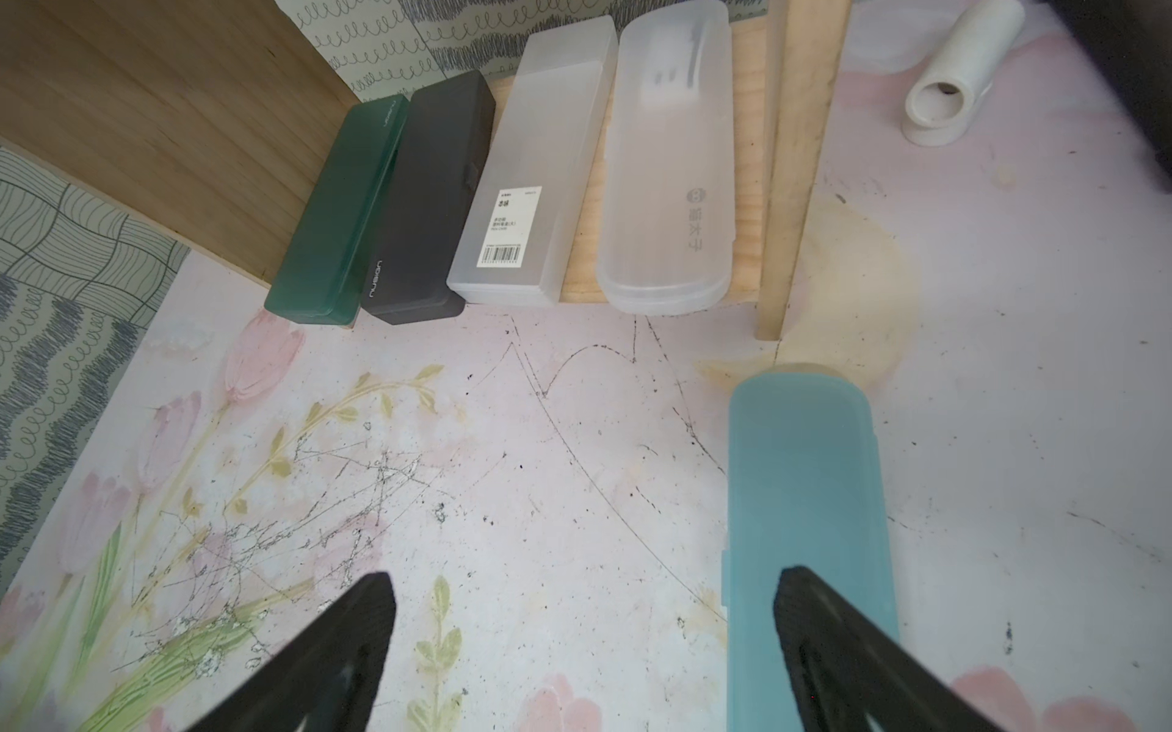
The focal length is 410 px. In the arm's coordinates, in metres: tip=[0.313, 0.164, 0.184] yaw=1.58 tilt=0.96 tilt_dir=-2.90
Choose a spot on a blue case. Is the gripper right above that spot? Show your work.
Blue case: at (807, 514)
Where the gripper would land: (673, 582)
Offset right in the image ≈ 0.075 m
Offset up in the image ≈ 0.031 m
Image right, in the arm's axes = (cos(yaw), sin(yaw)) = (cos(1.58), sin(1.58)) = (-0.009, 1.000)
Image up, in the arm's axes = (-sin(yaw), cos(yaw)) = (-1.000, -0.009)
Move = offset right × image right + offset up × image up = 0.075 × (-0.009, 1.000) + 0.031 × (-1.000, -0.009) = (-0.032, 0.075) m
New position = tip + move = (0.313, 0.164) + (-0.032, 0.075) = (0.281, 0.239) m
Length of the move = √((-0.032)² + 0.075²) = 0.082 m
Lined up (within 0.02 m)? 0.082 ≥ 0.02, so no
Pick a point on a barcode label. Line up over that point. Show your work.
Barcode label: at (514, 209)
Where the gripper would land: (673, 582)
Offset right in the image ≈ -0.069 m
Offset up in the image ≈ 0.197 m
Image right, in the arm's axes = (cos(yaw), sin(yaw)) = (cos(1.58), sin(1.58)) = (-0.009, 1.000)
Image up, in the arm's axes = (-sin(yaw), cos(yaw)) = (-1.000, -0.009)
Move = offset right × image right + offset up × image up = -0.069 × (-0.009, 1.000) + 0.197 × (-1.000, -0.009) = (-0.196, -0.071) m
New position = tip + move = (0.313, 0.164) + (-0.196, -0.071) = (0.117, 0.093) m
Length of the move = √((-0.196)² + (-0.071)²) = 0.208 m
Lined up already (within 0.02 m)? 0.208 ≥ 0.02, so no
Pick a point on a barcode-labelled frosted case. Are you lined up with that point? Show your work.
Barcode-labelled frosted case: at (510, 260)
Where the gripper would land: (673, 582)
Offset right in the image ≈ -0.070 m
Offset up in the image ≈ 0.162 m
Image right, in the arm's axes = (cos(yaw), sin(yaw)) = (cos(1.58), sin(1.58)) = (-0.009, 1.000)
Image up, in the arm's axes = (-sin(yaw), cos(yaw)) = (-1.000, -0.009)
Move = offset right × image right + offset up × image up = -0.070 × (-0.009, 1.000) + 0.162 × (-1.000, -0.009) = (-0.161, -0.071) m
New position = tip + move = (0.313, 0.164) + (-0.161, -0.071) = (0.152, 0.093) m
Length of the move = √((-0.161)² + (-0.071)²) = 0.176 m
Lined up (within 0.02 m)? 0.176 ≥ 0.02, so no
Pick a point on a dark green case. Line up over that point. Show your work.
Dark green case: at (319, 278)
Where the gripper would land: (673, 582)
Offset right in the image ≈ -0.231 m
Offset up in the image ≈ 0.187 m
Image right, in the arm's axes = (cos(yaw), sin(yaw)) = (cos(1.58), sin(1.58)) = (-0.009, 1.000)
Image up, in the arm's axes = (-sin(yaw), cos(yaw)) = (-1.000, -0.009)
Move = offset right × image right + offset up × image up = -0.231 × (-0.009, 1.000) + 0.187 × (-1.000, -0.009) = (-0.185, -0.233) m
New position = tip + move = (0.313, 0.164) + (-0.185, -0.233) = (0.128, -0.069) m
Length of the move = √((-0.185)² + (-0.233)²) = 0.298 m
Lined up already (within 0.02 m)? 0.298 ≥ 0.02, so no
